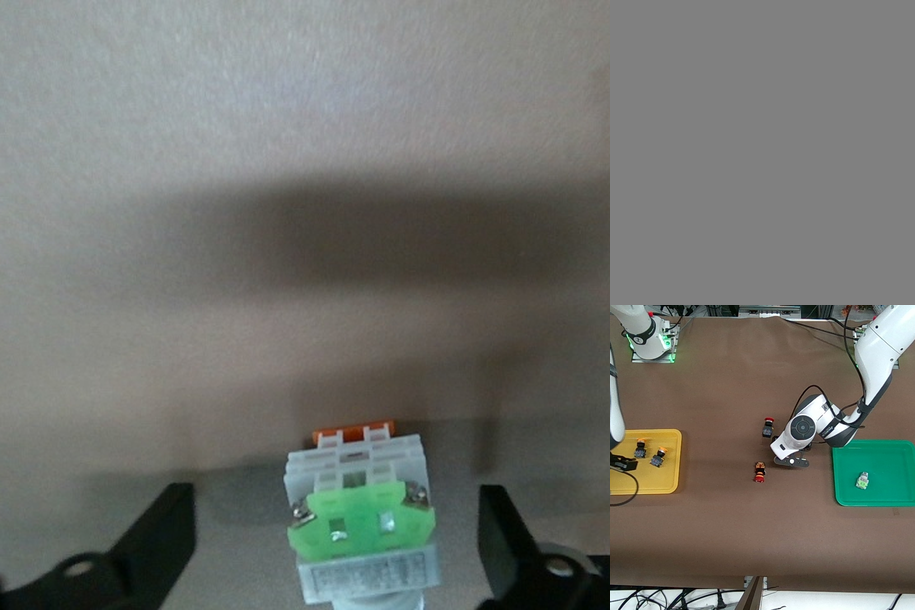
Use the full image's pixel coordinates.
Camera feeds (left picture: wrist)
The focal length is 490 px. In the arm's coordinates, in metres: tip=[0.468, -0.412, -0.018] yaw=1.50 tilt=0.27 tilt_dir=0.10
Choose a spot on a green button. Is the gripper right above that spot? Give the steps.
Green button: at (358, 534)
Where the gripper would land: (337, 496)
Offset right in the image ~ 0.006 m
Offset up in the image ~ 0.015 m (measured parallel to the ground, though from here the point appears below the landing spot)
Image right, in the arm's axes = (cos(yaw), sin(yaw)) = (cos(1.50), sin(1.50)) = (0.071, 0.997)
Image up, in the arm's axes = (-sin(yaw), cos(yaw)) = (-0.997, 0.071)
Move = offset right * image right + offset up * image up = 0.006 * (0.071, 0.997) + 0.015 * (-0.997, 0.071) = (-0.015, 0.007) m
New position = tip + move = (0.468, -0.412) + (-0.015, 0.007) = (0.453, -0.405) m
Distance to move = sqrt((-0.015)**2 + 0.007**2) = 0.017 m
Lined up (within 0.02 m)? 0.017 < 0.02, so yes
